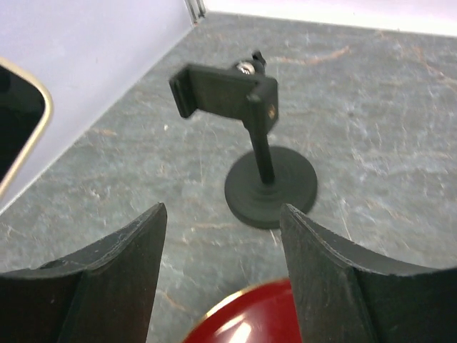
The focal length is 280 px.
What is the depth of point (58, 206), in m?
0.415
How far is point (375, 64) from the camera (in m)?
0.421
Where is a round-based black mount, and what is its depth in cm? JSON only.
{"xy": [254, 201], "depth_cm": 32.3}
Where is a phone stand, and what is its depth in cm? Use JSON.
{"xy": [272, 176], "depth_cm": 32.2}
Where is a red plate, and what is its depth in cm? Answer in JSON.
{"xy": [258, 314], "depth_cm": 26.3}
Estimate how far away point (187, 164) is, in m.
0.399
